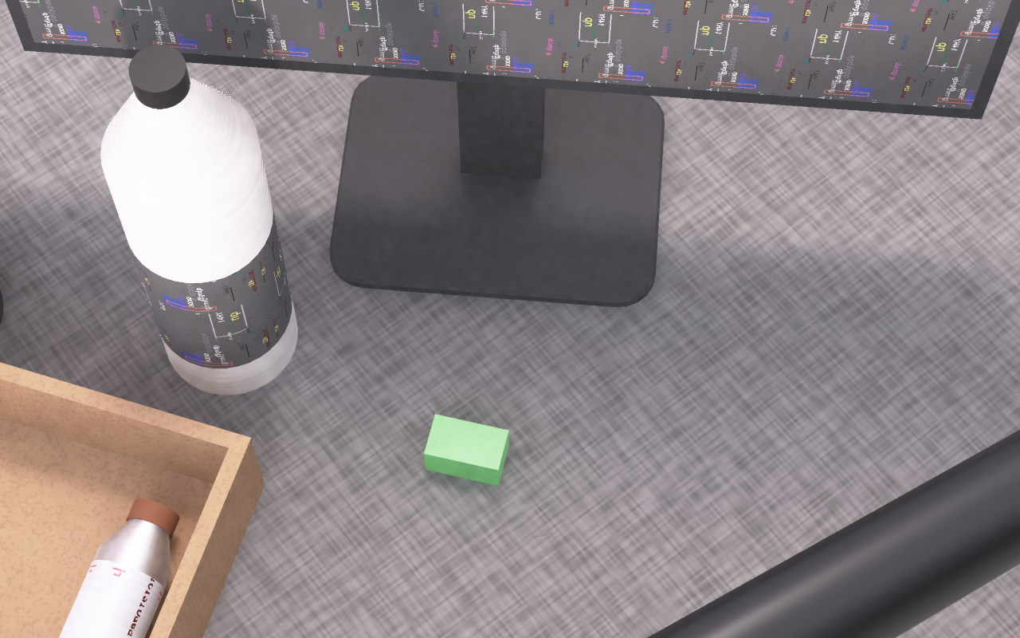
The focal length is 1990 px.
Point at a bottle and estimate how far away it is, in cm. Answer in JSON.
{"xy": [201, 226], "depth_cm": 110.3}
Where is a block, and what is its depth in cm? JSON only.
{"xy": [466, 450], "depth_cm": 125.1}
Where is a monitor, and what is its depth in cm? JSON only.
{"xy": [588, 151], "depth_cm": 137.0}
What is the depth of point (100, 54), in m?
1.254
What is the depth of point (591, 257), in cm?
133.2
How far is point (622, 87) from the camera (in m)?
1.236
